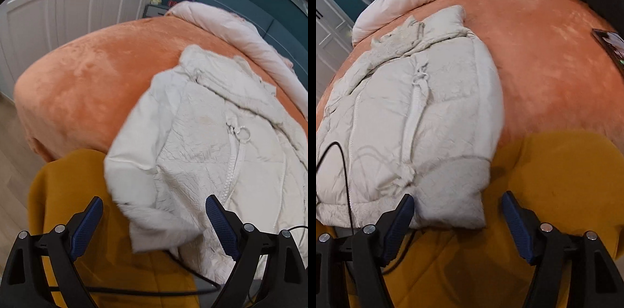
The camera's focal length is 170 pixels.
Give the depth of the point at (427,244) relative to the camera. Measure in mm. 142
Hey, which is nearer the camera, the point at (352,176) or the point at (555,126)? point at (555,126)
If I'm looking through this camera, how far away is the bed at (553,88) in mm? 180
